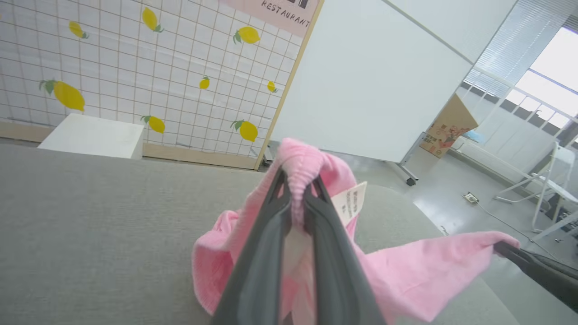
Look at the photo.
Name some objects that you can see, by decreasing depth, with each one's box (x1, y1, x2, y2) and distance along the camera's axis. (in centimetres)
1. brown cardboard box: [420, 94, 478, 158], 224.3 cm
2. white whiteboard: [271, 0, 471, 162], 110.1 cm
3. white box: [38, 113, 144, 159], 64.0 cm

